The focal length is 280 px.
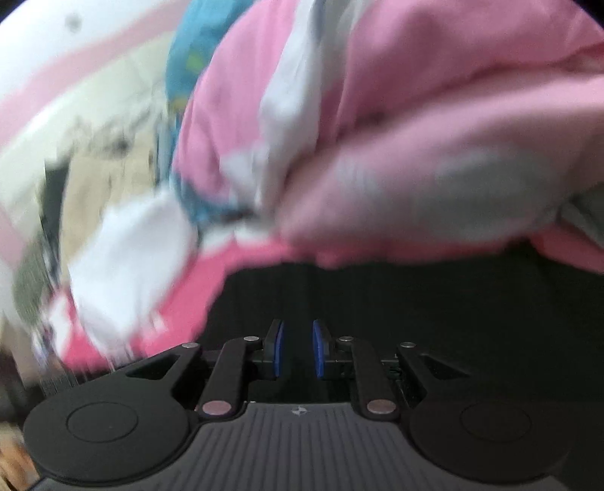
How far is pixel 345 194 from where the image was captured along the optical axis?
0.164 meters

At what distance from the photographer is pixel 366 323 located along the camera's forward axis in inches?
7.15

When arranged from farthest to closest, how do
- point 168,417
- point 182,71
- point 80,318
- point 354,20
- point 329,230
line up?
point 182,71, point 80,318, point 329,230, point 354,20, point 168,417

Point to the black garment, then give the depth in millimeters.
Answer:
[415,301], 175 millimeters

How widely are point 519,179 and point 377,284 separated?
12.4 cm

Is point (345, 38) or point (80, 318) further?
point (80, 318)

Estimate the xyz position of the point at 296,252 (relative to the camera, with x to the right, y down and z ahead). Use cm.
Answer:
(-0.2, -0.4, 23.9)

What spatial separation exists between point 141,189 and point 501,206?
0.373 m

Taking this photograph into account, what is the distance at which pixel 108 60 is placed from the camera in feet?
1.935

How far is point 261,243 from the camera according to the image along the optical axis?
0.933 feet

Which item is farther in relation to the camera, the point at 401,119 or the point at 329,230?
the point at 329,230

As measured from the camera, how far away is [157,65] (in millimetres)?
707

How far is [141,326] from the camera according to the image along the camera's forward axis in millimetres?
268

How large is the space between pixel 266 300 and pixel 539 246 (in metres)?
0.229

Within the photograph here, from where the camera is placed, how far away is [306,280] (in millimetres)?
230

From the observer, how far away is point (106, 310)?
259 millimetres

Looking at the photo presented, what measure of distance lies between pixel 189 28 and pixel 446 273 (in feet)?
1.785

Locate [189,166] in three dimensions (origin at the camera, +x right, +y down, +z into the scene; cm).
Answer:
(-11.5, -9.6, 26.9)
